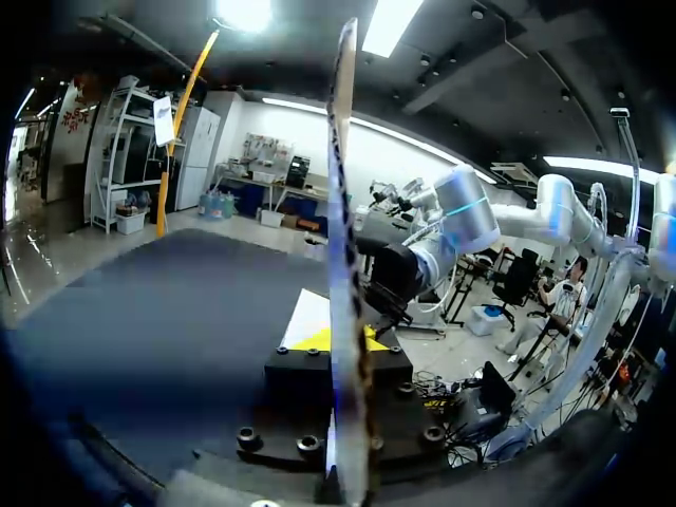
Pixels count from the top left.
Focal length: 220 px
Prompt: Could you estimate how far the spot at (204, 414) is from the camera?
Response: The spot at (204, 414) sits about 15.9 cm away.

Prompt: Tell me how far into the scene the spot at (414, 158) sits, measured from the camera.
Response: I'd say 470.6 cm.

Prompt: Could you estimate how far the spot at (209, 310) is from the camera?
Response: 33.7 cm, roughly.

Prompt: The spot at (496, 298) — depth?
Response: It's roughly 342.3 cm from the lens.

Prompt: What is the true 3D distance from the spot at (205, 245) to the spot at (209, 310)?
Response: Somewhere around 31.9 cm.

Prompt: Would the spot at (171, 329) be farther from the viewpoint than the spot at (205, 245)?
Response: No

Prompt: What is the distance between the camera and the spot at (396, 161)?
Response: I'd estimate 469.0 cm.

